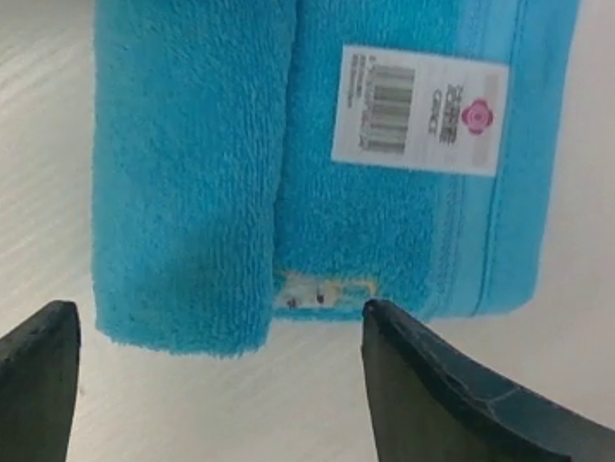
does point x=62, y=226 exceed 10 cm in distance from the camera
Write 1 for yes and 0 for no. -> 1
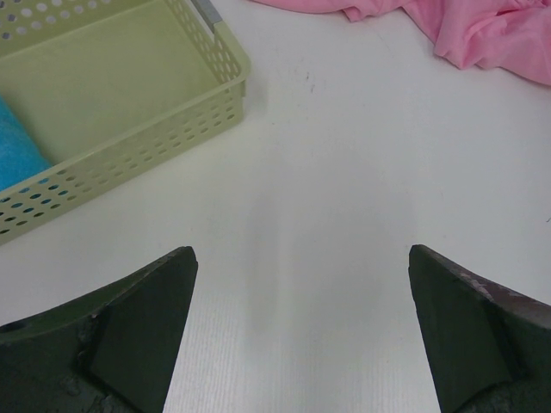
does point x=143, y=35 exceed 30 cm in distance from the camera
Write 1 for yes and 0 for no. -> 1
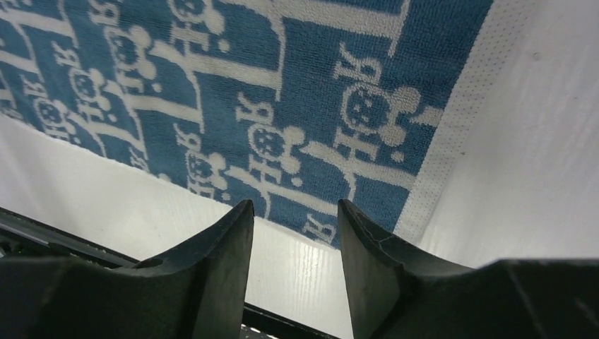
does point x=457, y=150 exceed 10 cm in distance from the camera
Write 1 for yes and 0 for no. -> 1
